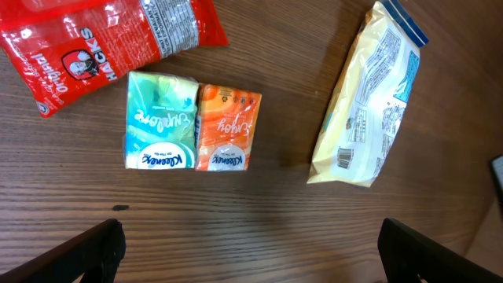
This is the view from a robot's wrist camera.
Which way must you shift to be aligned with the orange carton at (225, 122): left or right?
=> left
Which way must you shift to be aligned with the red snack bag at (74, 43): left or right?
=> left
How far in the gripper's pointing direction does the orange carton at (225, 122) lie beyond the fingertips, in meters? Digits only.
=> 0.132
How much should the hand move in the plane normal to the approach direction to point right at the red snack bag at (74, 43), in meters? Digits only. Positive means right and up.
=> [-0.103, 0.059]
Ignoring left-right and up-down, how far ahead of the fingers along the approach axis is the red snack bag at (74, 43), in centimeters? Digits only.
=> 8.6
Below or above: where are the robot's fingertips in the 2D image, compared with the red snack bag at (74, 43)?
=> below
